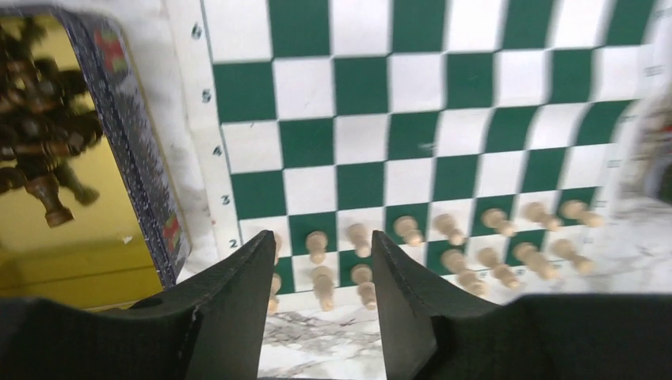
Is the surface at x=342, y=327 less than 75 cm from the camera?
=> yes
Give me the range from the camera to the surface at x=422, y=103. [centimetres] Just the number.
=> 23
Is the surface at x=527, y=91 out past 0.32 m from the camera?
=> no
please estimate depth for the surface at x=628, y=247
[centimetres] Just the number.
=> 32
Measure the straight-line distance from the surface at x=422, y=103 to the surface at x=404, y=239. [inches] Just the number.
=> 4
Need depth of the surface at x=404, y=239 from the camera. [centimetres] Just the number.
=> 26
